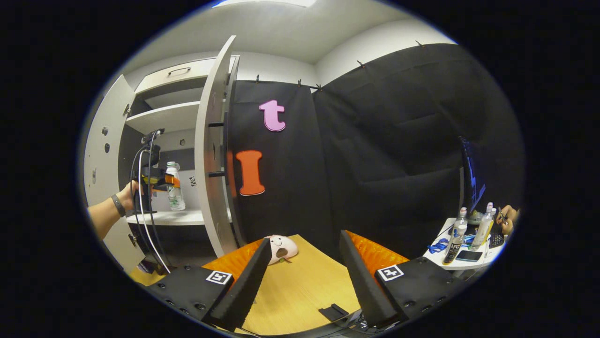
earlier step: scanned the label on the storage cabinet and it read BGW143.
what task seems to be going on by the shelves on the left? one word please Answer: grasping
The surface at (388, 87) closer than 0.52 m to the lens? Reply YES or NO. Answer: NO
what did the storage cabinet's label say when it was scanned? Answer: the cabinet's label read BGW143.
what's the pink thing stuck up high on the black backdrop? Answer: it's a pink letter t.
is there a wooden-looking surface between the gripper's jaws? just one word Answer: yes
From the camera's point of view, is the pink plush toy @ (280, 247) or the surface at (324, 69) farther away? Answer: the surface at (324, 69)
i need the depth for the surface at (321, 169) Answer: 1.09 m
